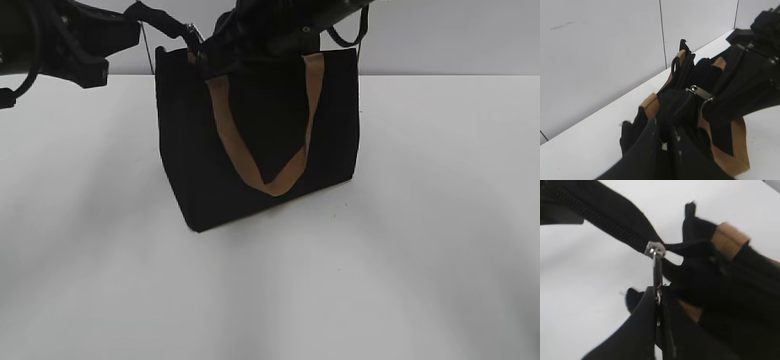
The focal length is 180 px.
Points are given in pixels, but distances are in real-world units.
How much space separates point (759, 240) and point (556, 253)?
0.380m

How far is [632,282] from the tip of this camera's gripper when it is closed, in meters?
0.182

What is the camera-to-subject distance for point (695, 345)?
0.203ft

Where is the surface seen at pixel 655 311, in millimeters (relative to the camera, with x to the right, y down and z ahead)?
(-3, 23, 89)

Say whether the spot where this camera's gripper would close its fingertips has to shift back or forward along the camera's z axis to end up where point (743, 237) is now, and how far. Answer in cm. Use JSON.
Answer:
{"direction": "forward", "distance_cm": 4.3}

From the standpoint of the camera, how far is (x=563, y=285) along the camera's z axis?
0.328 metres

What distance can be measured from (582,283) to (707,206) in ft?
0.917

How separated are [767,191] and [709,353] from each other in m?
0.420

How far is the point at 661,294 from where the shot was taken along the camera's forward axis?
104 mm

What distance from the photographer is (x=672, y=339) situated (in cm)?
6.5

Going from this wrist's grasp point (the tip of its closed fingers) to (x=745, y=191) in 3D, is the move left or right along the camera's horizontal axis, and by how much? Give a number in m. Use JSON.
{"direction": "right", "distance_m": 0.177}

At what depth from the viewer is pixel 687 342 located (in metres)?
0.064

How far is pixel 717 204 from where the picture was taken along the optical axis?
1.234ft

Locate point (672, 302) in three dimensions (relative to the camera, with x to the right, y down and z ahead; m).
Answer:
(0.006, 0.020, 0.095)

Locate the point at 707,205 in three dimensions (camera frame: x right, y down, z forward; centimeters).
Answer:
(9.4, -11.7, 37.6)

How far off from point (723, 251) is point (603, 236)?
9.79 inches

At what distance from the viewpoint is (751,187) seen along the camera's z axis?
390 millimetres

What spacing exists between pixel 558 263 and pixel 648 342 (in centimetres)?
34.5

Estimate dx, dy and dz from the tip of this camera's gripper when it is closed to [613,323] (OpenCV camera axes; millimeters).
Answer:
(-70, 65, 157)

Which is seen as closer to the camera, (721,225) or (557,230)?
(721,225)

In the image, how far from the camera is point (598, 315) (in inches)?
11.39

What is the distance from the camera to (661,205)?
0.366m

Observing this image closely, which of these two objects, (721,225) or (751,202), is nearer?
(721,225)

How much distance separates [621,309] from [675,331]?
227mm
